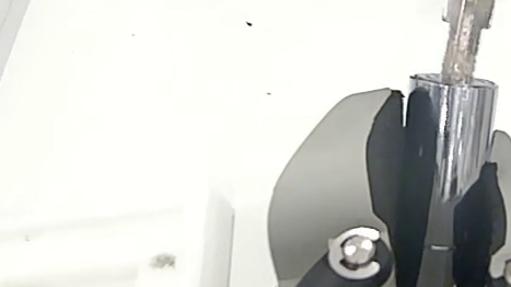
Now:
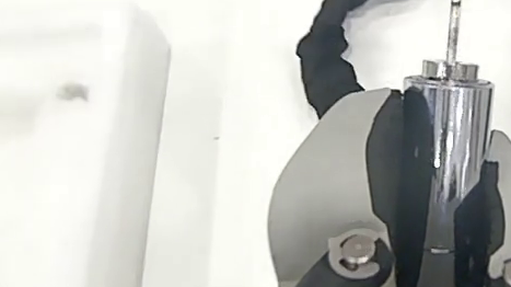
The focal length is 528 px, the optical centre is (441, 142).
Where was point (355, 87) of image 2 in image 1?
hidden
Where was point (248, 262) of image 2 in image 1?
out of view
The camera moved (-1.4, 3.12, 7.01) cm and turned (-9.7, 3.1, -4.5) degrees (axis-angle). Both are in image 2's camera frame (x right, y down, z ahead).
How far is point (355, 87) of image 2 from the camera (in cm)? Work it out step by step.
Match in image 1: hidden, so can't triangulate
Depth by eye ≈ 28.5 cm
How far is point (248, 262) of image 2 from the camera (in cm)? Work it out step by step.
Match in image 1: out of view, so can't triangulate
Depth by eye ≈ 26.5 cm
